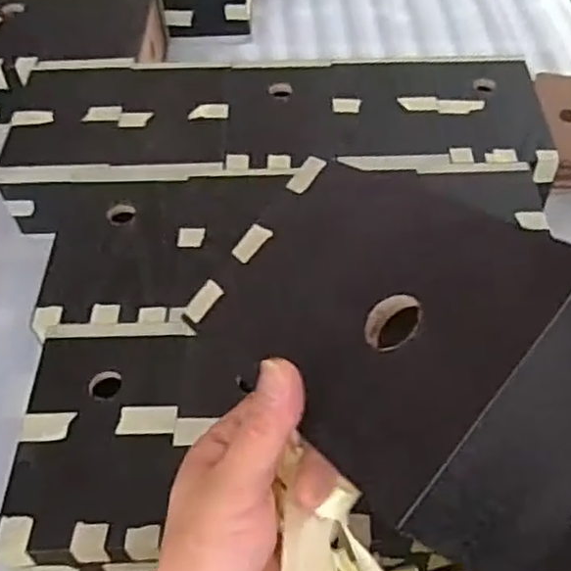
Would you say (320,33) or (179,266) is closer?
(179,266)

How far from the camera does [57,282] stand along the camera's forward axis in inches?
28.46

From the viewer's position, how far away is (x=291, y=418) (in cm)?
30.3

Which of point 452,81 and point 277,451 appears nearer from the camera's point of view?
point 277,451

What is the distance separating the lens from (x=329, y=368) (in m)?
0.735

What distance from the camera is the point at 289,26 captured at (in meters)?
1.243

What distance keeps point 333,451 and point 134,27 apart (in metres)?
0.691

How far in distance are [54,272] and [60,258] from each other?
0.020 meters

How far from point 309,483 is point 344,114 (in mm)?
655

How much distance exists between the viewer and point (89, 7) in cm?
106.5

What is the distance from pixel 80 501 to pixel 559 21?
116.1 centimetres

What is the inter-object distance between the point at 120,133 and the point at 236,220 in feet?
0.734

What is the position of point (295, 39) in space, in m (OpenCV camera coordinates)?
(0.019, -0.435, 1.219)

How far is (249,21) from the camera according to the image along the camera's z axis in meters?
1.206

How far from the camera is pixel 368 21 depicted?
1.249 m

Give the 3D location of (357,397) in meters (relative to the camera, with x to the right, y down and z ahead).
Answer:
(0.078, 0.118, 0.727)

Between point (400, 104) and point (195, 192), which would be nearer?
point (195, 192)

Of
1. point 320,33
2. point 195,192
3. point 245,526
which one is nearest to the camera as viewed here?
point 245,526

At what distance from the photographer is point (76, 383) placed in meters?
0.648

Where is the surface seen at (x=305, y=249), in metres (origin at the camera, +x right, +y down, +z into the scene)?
(0.022, -0.040, 0.756)

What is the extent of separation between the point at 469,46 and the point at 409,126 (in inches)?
17.42

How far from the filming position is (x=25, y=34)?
1.028 meters

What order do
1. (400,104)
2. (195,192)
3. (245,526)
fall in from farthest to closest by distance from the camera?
(400,104) → (195,192) → (245,526)
